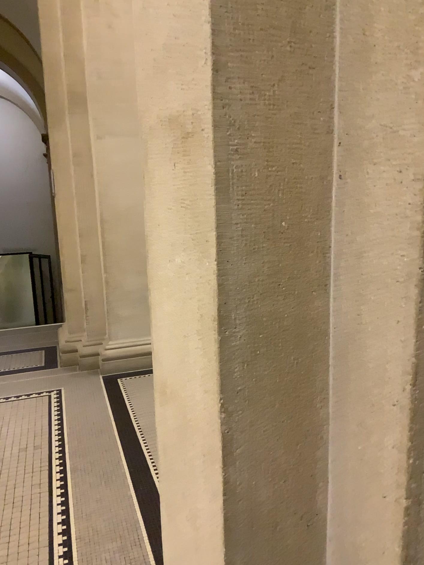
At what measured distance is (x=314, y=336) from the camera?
0.74 metres

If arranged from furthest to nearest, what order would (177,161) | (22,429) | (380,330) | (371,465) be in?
(22,429)
(177,161)
(371,465)
(380,330)

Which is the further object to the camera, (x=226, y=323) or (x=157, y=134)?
(x=157, y=134)

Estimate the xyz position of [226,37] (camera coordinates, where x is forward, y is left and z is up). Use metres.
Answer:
(0.62, -0.02, 0.32)

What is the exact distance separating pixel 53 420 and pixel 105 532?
4.31ft

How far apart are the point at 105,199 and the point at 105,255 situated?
49 cm

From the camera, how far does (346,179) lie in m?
0.67

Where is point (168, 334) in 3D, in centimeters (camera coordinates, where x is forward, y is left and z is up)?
(101, 9, -11)

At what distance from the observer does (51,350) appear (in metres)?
4.96

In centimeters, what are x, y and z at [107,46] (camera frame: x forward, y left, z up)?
(388, 85, 192)

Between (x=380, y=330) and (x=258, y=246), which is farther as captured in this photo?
(x=258, y=246)

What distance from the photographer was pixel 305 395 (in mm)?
756

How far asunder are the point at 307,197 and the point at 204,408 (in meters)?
0.37

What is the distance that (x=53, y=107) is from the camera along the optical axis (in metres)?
4.09

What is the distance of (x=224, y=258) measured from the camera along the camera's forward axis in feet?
2.20

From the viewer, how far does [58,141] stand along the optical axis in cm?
412

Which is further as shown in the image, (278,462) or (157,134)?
(157,134)

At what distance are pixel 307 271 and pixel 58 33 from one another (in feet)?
13.3

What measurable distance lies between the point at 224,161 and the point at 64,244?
390 centimetres

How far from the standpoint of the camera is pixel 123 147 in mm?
4057

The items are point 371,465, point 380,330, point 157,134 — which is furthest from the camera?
point 157,134

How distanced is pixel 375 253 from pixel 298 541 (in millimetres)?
508

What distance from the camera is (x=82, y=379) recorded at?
13.7 ft
